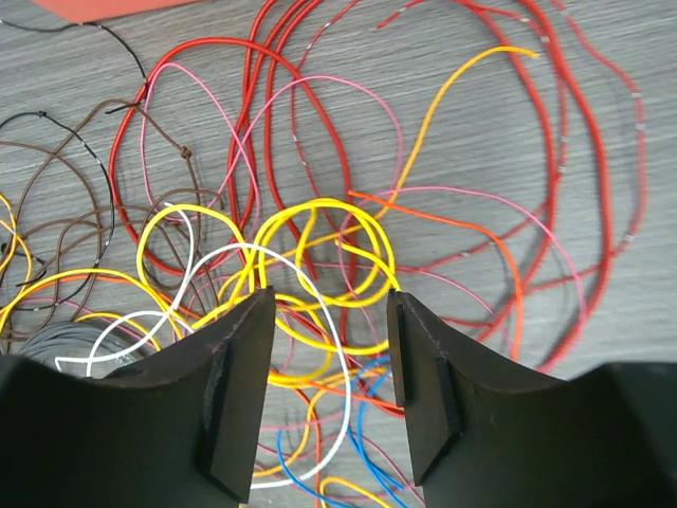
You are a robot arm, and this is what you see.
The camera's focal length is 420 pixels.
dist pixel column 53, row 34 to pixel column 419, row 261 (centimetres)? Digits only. 25.7
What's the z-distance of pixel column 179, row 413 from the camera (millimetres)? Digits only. 63
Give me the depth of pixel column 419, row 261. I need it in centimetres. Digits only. 22.3
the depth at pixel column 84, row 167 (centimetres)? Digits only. 25.0
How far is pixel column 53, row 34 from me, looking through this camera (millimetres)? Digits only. 248
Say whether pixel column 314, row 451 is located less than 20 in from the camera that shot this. Yes.
